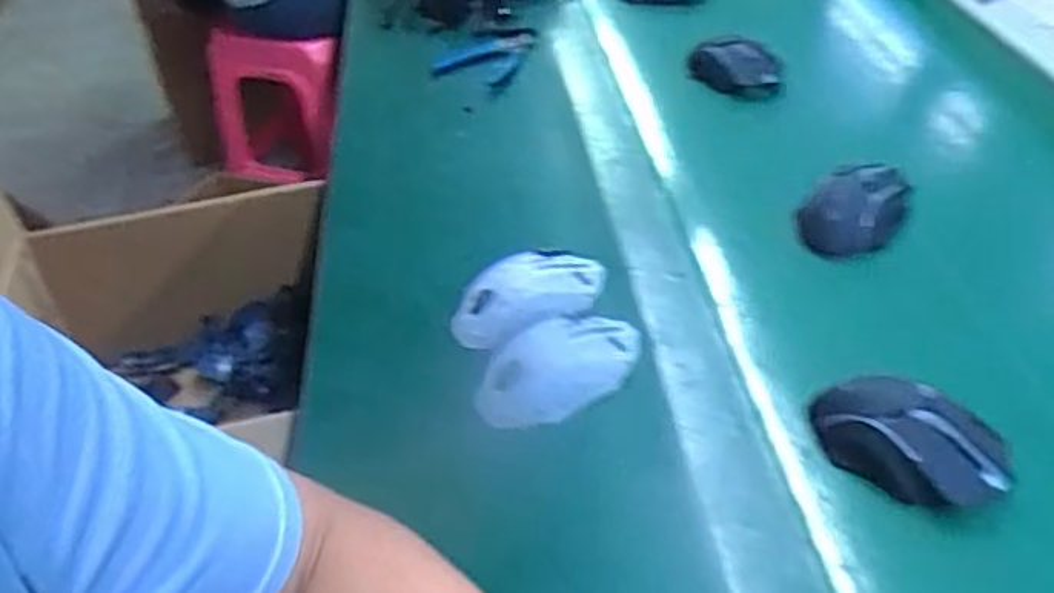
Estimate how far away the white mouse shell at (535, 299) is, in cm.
66.9
